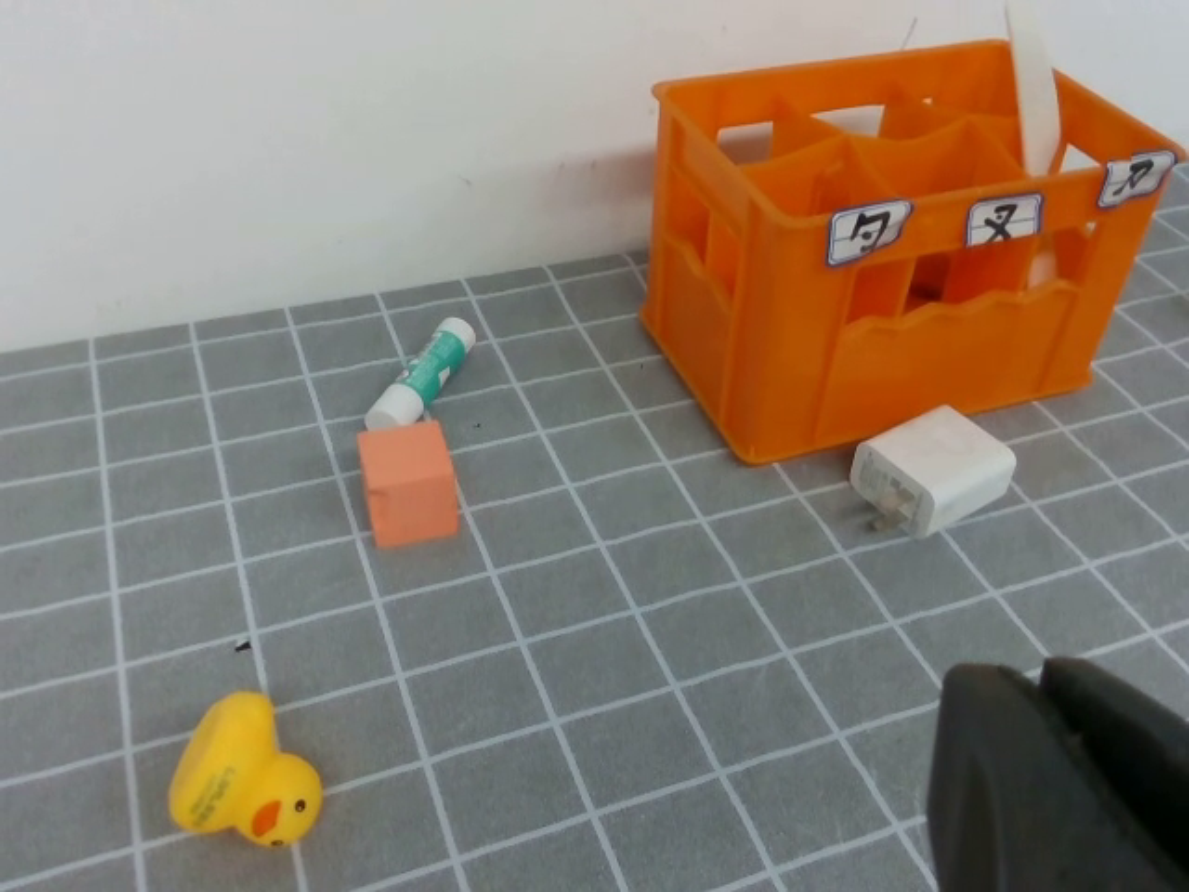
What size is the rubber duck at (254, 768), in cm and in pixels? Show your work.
Real size ≈ 4.5 cm
Edge pixels: (183, 754), (320, 781)
Size in the image = √((320 - 183)² + (781 - 754)²) = 140 px
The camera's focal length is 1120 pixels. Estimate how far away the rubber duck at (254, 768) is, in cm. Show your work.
Distance from the camera = focal length × real size / size in the image = 1120 × 4.5 / 140 = 36.0 cm
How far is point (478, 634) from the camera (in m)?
0.453
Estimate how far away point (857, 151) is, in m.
0.555
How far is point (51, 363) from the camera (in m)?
0.572
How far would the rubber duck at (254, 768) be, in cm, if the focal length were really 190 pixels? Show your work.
Distance from the camera = focal length × real size / size in the image = 190 × 4.5 / 140 = 6.1 cm
